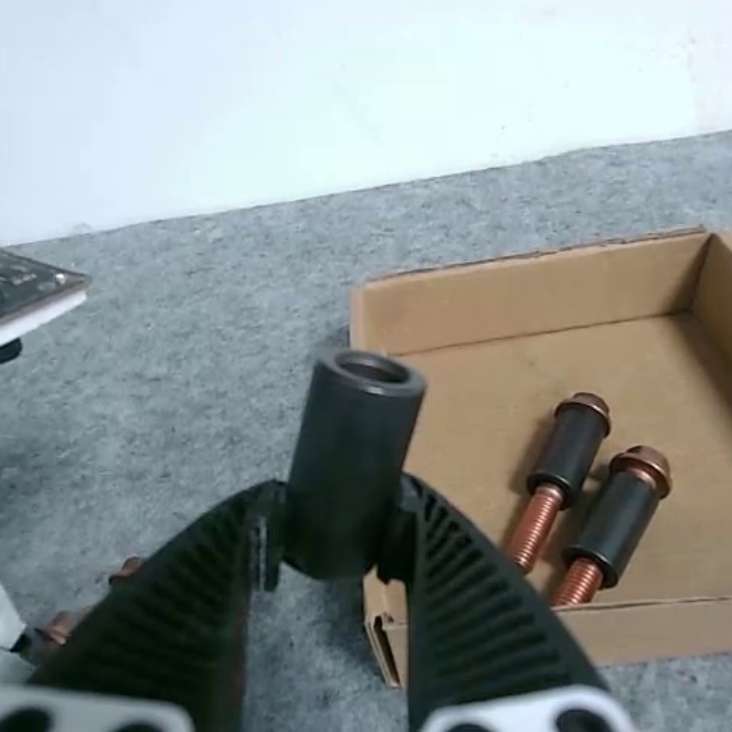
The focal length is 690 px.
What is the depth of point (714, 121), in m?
0.44
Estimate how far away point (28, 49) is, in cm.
39.8
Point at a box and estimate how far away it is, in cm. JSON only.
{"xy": [532, 298], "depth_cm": 30.1}
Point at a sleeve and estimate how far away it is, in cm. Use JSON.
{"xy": [351, 456], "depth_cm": 11.4}
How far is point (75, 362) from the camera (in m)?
0.36
